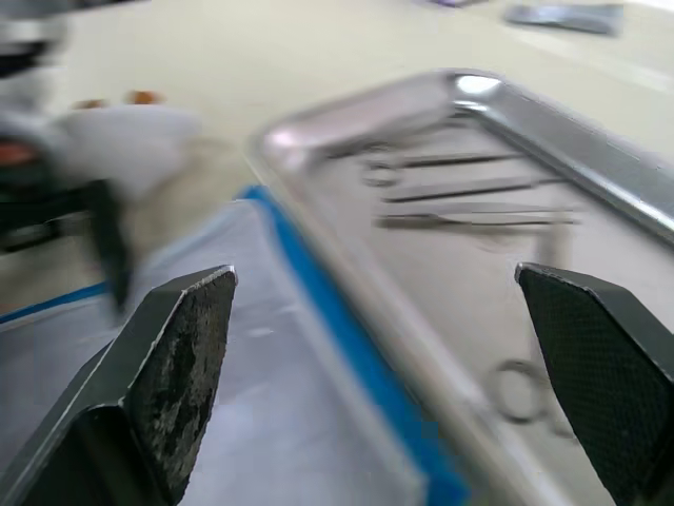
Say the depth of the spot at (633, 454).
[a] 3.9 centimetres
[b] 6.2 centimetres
[b]
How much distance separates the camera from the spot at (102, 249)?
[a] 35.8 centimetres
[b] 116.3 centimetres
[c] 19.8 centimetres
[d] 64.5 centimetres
[c]
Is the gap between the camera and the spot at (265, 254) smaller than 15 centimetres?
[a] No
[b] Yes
[a]
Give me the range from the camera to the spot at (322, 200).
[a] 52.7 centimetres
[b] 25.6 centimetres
[b]
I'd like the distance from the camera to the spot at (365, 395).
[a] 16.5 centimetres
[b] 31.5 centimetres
[a]
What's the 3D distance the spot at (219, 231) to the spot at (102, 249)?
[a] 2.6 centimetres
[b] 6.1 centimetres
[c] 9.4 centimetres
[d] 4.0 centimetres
[b]
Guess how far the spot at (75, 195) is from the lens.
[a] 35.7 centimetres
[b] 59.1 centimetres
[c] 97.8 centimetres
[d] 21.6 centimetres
[d]
